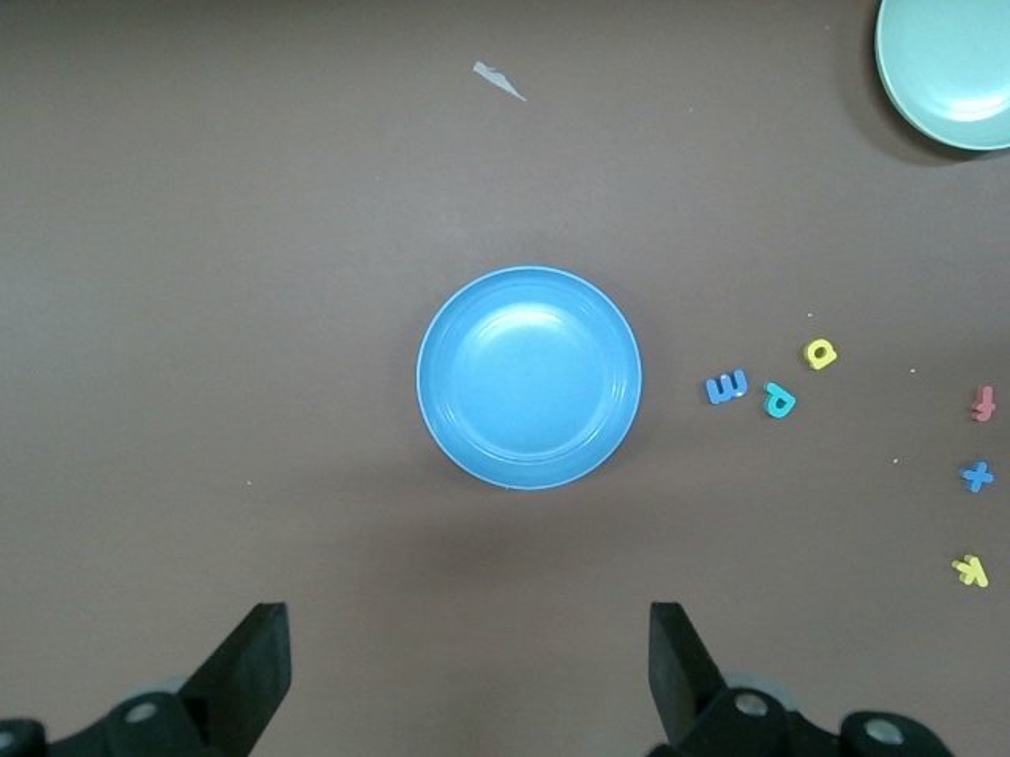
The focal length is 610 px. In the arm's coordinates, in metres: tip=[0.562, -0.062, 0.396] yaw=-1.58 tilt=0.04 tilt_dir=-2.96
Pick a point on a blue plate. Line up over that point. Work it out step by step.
Blue plate: pixel (527, 361)
Spot straight below the gripper: (495, 398)
Gap right in the picture ≈ 0.030 m
Gap up in the picture ≈ 0.032 m
Picture right, in the arm's axes = (cos(yaw), sin(yaw)) = (cos(-1.58), sin(-1.58)) = (-0.009, -1.000)
Picture up, in the arm's axes = (-sin(yaw), cos(yaw)) = (1.000, -0.009)
Move = gap right · picture right + gap up · picture up = 0.030 · (-0.009, -1.000) + 0.032 · (1.000, -0.009) = (0.032, -0.030) m
New position = tip + move = (0.562, -0.062) + (0.032, -0.030) = (0.594, -0.092) m
Length of the move = √(0.032² + (-0.030)²) = 0.044 m
Lined up to begin with (within 0.02 m)? 0.044 ≥ 0.02, so no
